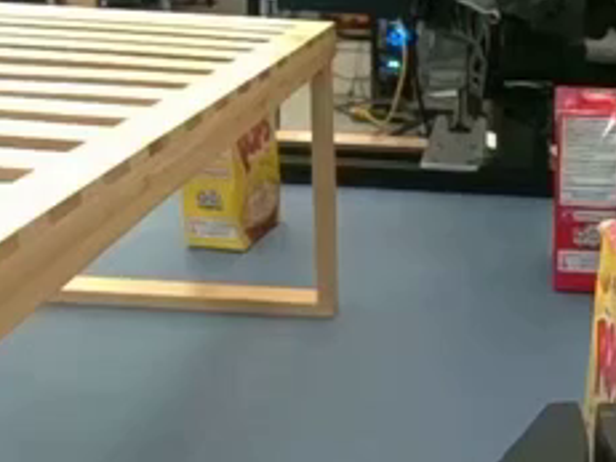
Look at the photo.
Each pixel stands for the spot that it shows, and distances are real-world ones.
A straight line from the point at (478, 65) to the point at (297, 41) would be 34 cm long.
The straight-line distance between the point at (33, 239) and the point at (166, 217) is 51 cm.
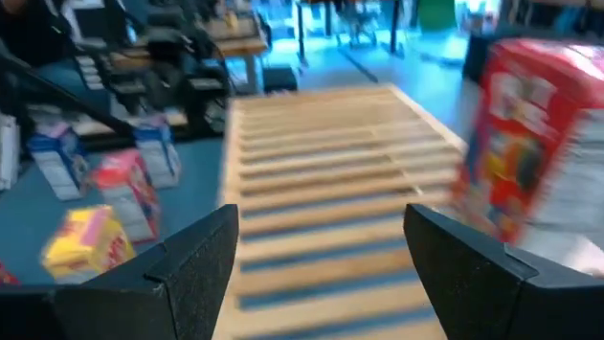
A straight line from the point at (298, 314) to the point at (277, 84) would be 216 cm long.
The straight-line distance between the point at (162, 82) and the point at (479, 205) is 49 cm.
